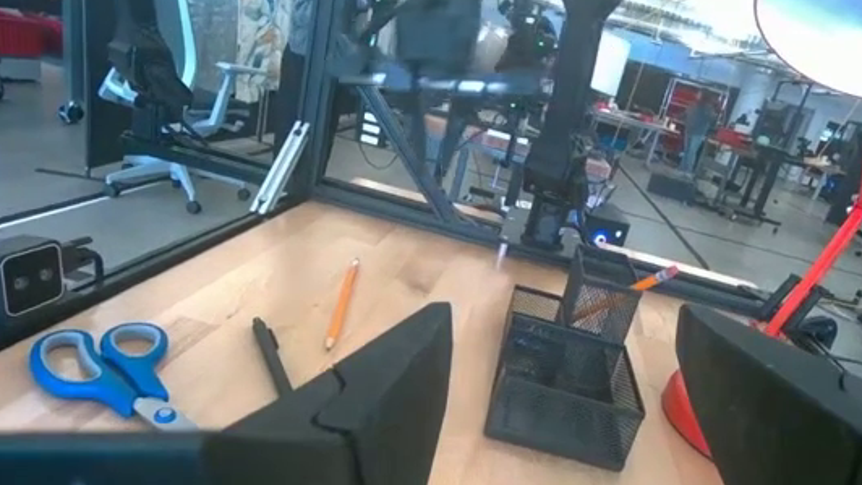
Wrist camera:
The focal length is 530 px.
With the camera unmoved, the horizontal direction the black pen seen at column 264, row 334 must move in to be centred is right.
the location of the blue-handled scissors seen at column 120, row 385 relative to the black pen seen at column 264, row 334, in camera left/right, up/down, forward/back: 5.4 cm to the left, 1.8 cm down and 8.8 cm back
